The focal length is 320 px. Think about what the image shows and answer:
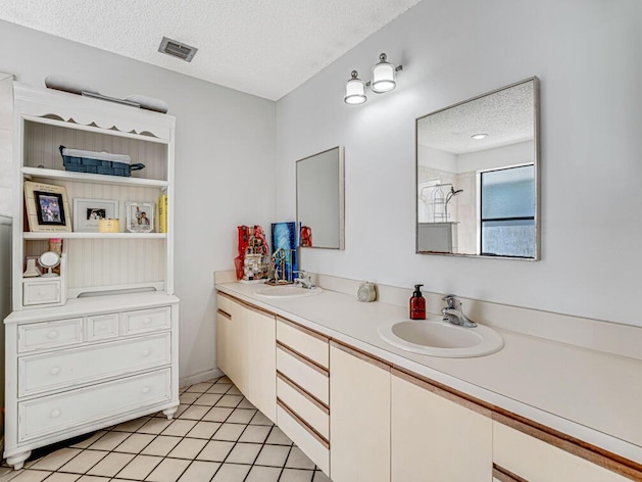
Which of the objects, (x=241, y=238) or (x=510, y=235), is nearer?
(x=510, y=235)

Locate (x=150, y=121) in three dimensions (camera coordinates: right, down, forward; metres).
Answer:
(-1.18, -0.83, 2.20)

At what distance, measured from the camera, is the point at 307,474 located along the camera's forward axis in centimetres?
165

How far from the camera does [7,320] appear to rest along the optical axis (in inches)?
66.1

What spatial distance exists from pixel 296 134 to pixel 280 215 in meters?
0.76

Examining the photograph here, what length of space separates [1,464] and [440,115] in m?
2.99

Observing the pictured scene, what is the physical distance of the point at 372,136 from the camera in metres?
2.04

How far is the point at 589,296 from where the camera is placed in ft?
3.80

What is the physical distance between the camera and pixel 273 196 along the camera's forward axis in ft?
10.1

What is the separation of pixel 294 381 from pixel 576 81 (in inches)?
72.5

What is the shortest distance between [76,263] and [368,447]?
2173 mm

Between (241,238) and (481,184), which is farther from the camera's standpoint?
(241,238)

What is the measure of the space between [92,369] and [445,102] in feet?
8.25

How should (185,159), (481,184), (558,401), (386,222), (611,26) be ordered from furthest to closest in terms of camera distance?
(185,159) > (386,222) > (481,184) > (611,26) > (558,401)

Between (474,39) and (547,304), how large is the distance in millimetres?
1245

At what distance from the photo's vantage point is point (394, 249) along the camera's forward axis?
190 cm

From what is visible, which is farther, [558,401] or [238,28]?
[238,28]

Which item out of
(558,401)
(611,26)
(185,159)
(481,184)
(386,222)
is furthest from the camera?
(185,159)

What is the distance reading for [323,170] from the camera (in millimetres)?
2457

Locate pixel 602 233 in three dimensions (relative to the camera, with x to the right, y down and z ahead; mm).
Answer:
(1006, -27, 1128)

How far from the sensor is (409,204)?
71.3 inches

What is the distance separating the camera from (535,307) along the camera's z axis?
130 centimetres

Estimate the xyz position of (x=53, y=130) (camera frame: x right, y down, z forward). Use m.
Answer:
(-1.77, -0.73, 2.10)
